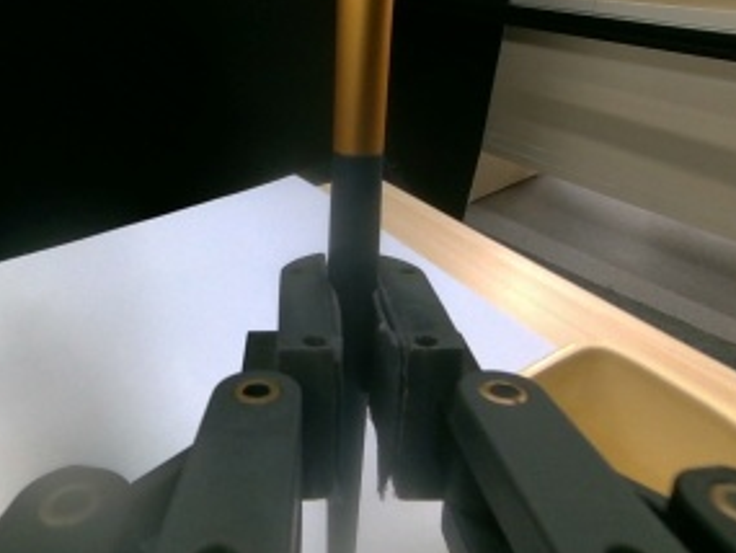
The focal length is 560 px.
delta depth the spot at <605, 388> vs the spot at <455, 406>? A rough figure will do.
Answer: 17 cm
delta depth the spot at <670, 233> vs the thin upright brush handle seen at <360, 114>? A rough figure will do.
Answer: 173 cm
delta depth the spot at <114, 257> vs the spot at <429, 450>? A rough figure will do.
Answer: 41 cm
delta depth the spot at <615, 438> vs the spot at <409, 448>? A rough figure will do.
Answer: 18 cm
The spot at <615, 438> is how far from the thin upright brush handle seen at <360, 114>? A rough figure will do.
Answer: 22 cm
how far between the spot at <455, 406> and the spot at <114, 257>
A rough figure will do.
Answer: 48 cm
